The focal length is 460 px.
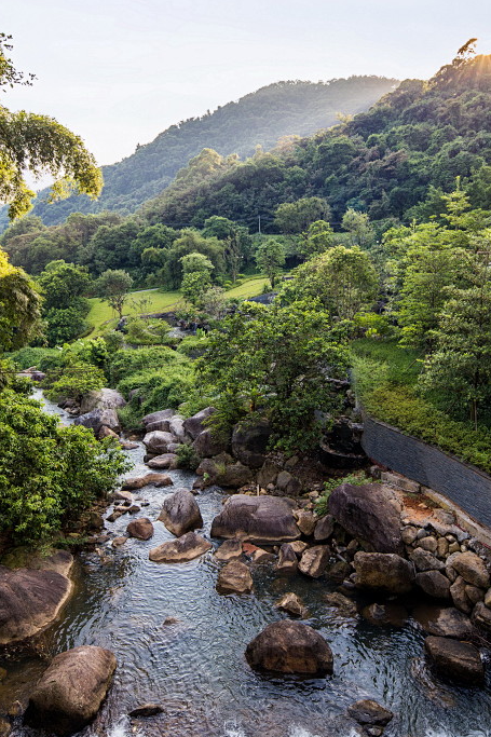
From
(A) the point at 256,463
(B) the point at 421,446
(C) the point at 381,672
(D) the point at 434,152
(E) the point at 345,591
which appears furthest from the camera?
(D) the point at 434,152

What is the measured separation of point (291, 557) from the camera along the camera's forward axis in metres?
11.8

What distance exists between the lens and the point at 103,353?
3375cm

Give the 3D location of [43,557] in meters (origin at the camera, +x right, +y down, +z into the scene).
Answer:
(-4.89, 4.54, 11.48)

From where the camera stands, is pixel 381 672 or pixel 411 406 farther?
pixel 411 406

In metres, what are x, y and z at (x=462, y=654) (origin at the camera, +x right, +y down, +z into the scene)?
(3.93, 5.15, 8.68)

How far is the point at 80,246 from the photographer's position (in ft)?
227

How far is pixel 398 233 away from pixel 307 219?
4547cm

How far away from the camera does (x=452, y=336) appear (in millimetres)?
12361

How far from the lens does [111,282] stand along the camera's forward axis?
48297 mm

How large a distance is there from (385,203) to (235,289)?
28012 millimetres

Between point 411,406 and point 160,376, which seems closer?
point 411,406

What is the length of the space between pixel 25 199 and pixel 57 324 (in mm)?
33582

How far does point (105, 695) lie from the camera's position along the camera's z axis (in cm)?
834

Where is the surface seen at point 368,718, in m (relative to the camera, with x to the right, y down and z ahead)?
(2.01, 5.69, 7.88)

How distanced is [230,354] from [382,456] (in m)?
6.13

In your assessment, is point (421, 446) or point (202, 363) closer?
point (421, 446)

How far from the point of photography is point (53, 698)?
7732 mm

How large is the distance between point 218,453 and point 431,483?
7.74 m

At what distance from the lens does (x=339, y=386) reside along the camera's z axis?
17.3 m

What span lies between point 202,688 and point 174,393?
16.9 metres

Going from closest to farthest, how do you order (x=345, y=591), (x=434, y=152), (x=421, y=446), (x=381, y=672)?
(x=381, y=672), (x=345, y=591), (x=421, y=446), (x=434, y=152)

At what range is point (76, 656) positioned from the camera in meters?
8.53
